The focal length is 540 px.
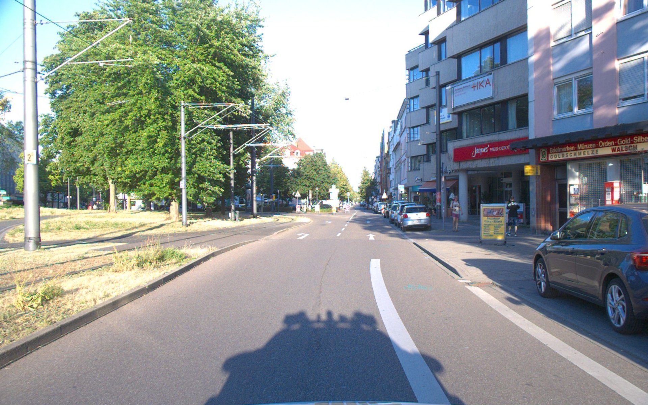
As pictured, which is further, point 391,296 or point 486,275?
point 486,275

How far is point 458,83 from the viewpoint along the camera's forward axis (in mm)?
38578

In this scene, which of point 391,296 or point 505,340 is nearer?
point 505,340

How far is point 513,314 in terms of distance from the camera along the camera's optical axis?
7750 mm

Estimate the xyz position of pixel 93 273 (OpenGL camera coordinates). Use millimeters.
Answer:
(-5118, -1535, -11849)

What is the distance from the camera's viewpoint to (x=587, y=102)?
24.3 metres

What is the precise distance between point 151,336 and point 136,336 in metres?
0.16

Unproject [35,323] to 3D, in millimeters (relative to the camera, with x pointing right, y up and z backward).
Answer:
(-3520, -1419, -6520)

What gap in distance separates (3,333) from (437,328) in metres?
5.01

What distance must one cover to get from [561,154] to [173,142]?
24268 mm

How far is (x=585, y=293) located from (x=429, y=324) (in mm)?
2273

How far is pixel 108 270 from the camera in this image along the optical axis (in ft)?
40.5

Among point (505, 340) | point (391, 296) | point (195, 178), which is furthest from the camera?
point (195, 178)

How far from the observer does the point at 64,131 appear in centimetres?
4307

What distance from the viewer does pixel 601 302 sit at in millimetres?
7183

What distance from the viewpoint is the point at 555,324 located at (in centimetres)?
706

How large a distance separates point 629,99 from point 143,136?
1078 inches

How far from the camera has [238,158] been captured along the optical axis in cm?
4689

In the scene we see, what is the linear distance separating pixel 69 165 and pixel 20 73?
1132 inches

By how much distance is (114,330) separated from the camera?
644 centimetres

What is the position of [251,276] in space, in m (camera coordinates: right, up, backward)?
(-1.64, -1.56, -11.47)

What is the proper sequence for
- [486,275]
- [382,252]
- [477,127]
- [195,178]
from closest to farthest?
[486,275], [382,252], [195,178], [477,127]

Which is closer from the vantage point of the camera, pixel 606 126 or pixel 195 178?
pixel 606 126
